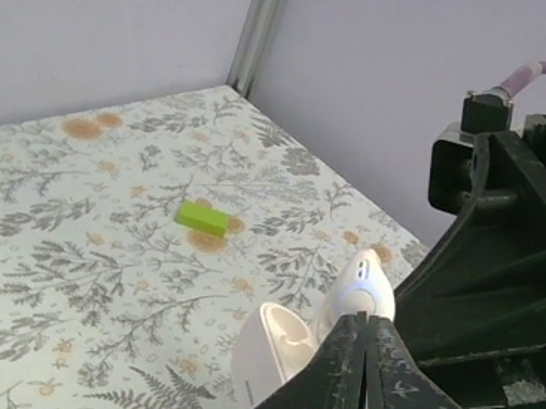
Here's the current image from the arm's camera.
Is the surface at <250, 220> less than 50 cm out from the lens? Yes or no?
no
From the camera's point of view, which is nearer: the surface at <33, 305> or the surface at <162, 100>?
the surface at <33, 305>
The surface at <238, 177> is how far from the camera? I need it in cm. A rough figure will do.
77 cm
